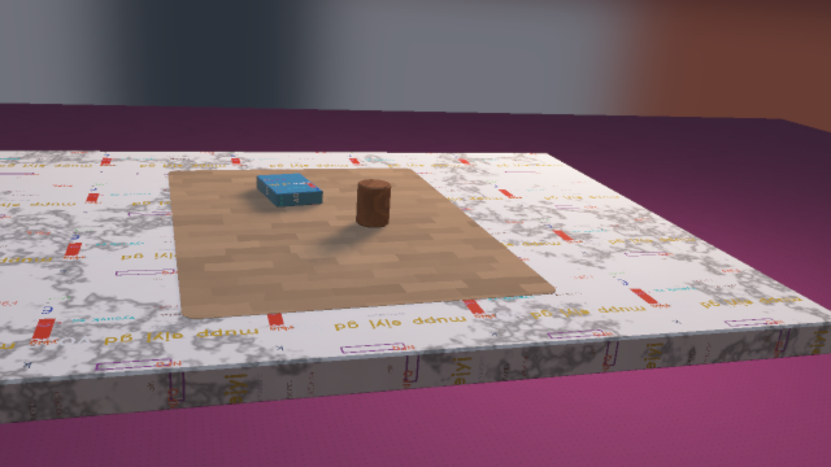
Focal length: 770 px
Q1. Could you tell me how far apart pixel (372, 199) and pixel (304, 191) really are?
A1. Roughly 3.9 inches.

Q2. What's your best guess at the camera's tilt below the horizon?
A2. Roughly 19 deg.

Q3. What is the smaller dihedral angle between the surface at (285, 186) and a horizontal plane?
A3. Roughly 0 deg.

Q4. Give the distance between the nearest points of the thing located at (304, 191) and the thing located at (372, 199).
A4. Roughly 2.4 inches.

